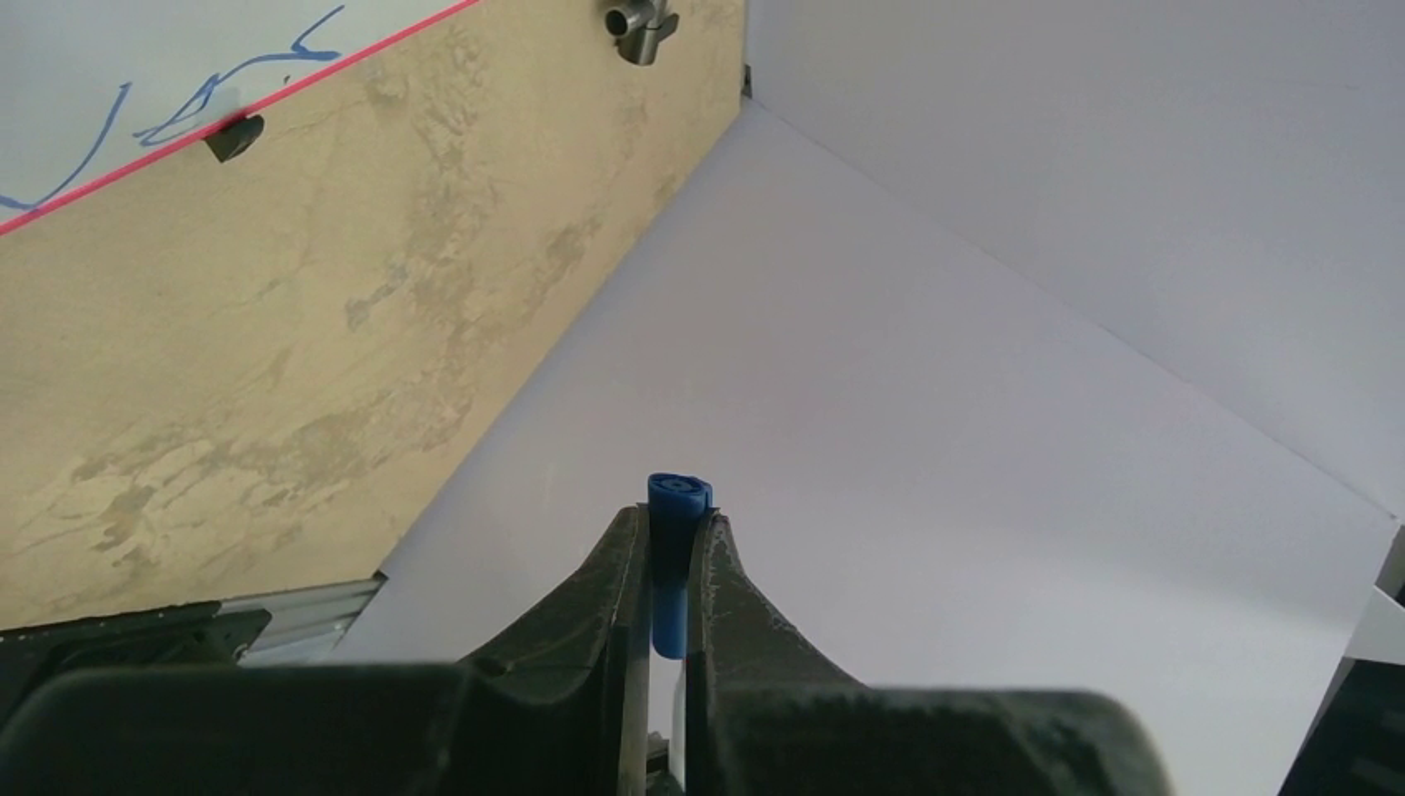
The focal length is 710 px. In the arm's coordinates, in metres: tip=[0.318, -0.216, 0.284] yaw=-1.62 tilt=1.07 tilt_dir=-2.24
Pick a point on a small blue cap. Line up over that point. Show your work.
Small blue cap: pixel (675, 556)
Going straight down, the gripper lands at: (23, 68)
Offset right in the image ≈ -0.005 m (measured parallel to the ground, though from here the point appears right of the landing spot)
Offset up in the image ≈ 0.019 m (measured parallel to the ground, though from here the point appears below the landing spot)
Image right, in the arm's axes = (cos(yaw), sin(yaw)) = (cos(-1.62), sin(-1.62)) = (-0.049, -0.999)
Image up, in the arm's axes = (-sin(yaw), cos(yaw)) = (0.999, -0.049)
Move = offset right · image right + offset up · image up = -0.005 · (-0.049, -0.999) + 0.019 · (0.999, -0.049) = (0.019, 0.004) m
Target = tip + move = (0.318, -0.216) + (0.019, 0.004) = (0.337, -0.212) m
Distance to move = √(0.019² + 0.004²) = 0.019 m
Lined up already (within 0.02 m)? 0.019 < 0.02, so yes
